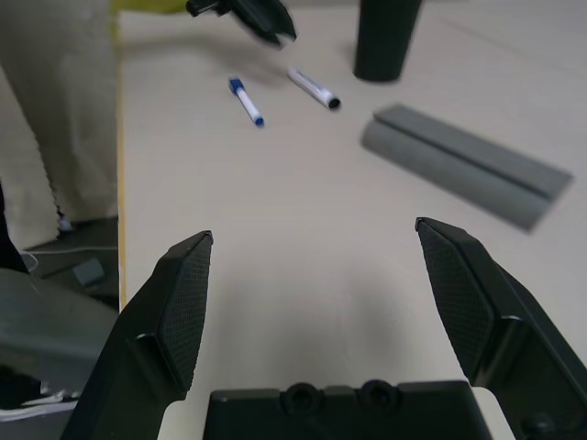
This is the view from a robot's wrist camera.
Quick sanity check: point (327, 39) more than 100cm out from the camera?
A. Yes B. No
B
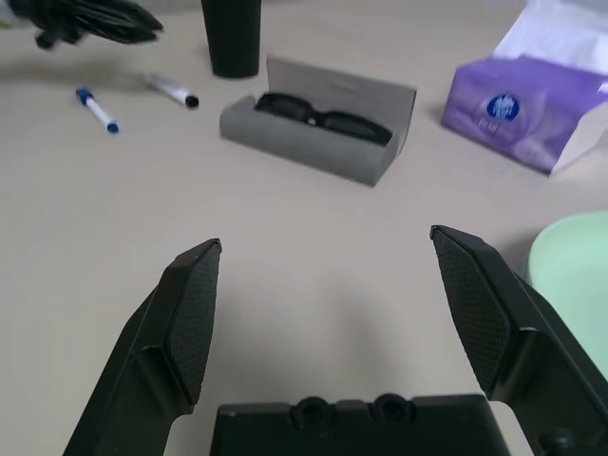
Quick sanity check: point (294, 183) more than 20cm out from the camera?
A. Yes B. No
A
